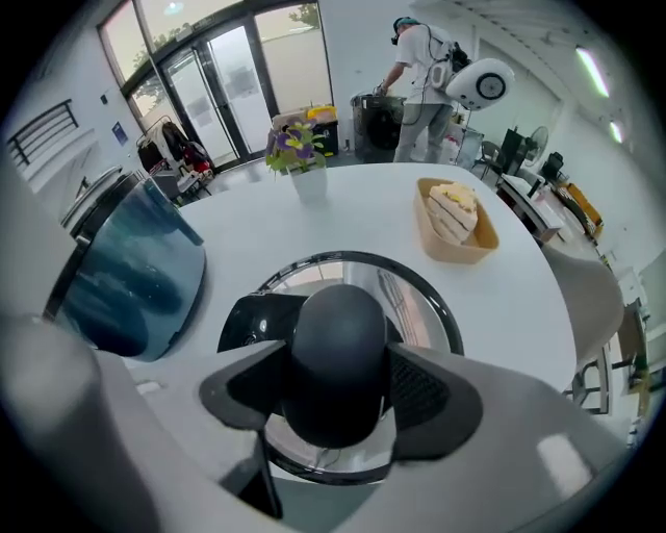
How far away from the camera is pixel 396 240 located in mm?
238

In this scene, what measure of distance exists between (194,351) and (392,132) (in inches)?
92.23

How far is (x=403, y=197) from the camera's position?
299 millimetres

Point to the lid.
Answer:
[416,297]

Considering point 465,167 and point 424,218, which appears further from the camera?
point 465,167

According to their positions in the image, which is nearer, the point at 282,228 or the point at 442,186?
the point at 442,186

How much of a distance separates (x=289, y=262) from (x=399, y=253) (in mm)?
167

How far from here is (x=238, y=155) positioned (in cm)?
240.7

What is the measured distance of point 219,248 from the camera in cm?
28.6

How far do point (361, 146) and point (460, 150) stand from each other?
5.795 ft

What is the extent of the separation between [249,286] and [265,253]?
0.210ft

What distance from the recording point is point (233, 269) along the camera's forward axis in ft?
0.82

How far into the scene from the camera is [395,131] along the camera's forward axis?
1441 millimetres

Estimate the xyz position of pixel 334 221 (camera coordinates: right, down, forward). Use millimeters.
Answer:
(5, -84, 278)

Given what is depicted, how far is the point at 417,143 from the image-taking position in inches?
64.94

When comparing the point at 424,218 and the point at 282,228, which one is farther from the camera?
the point at 282,228

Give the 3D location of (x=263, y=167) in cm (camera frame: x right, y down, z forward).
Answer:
(-116.1, -171.9, 230.2)

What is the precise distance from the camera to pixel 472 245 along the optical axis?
211 millimetres
